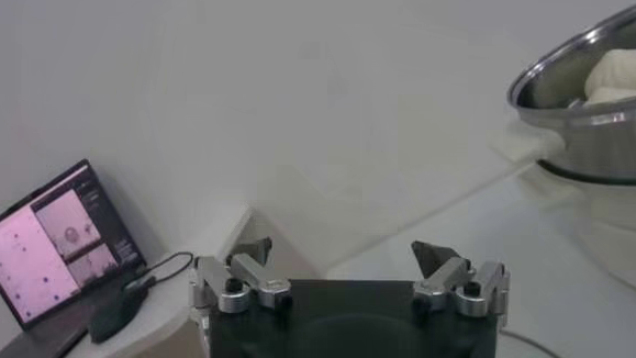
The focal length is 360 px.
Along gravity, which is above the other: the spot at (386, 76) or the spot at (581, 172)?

the spot at (386, 76)

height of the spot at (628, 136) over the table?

0.196 metres

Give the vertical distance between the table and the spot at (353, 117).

0.249 metres

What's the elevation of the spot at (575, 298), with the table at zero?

0.000 metres

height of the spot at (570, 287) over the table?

0.000 metres

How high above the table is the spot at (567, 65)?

0.206 metres

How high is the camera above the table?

0.365 metres

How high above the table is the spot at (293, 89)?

0.352 metres

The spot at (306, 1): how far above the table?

0.467 metres

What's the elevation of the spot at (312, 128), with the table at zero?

0.271 metres

